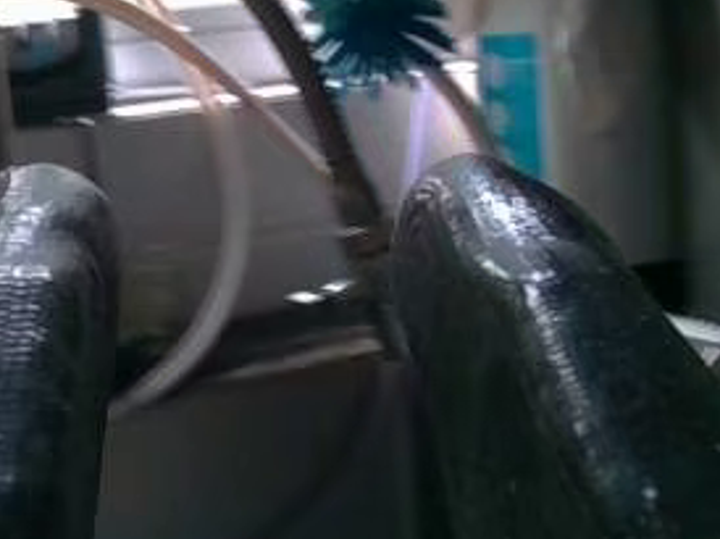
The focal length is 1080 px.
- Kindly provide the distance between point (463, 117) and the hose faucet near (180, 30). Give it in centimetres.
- 14.2 cm
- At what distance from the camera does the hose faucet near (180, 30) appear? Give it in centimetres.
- 50.1 cm
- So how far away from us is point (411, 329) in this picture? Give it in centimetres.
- 10.3 cm
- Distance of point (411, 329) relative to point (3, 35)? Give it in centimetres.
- 48.7 cm
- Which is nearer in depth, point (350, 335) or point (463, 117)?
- Point (463, 117)
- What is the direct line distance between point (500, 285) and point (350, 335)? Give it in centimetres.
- 51.3 cm
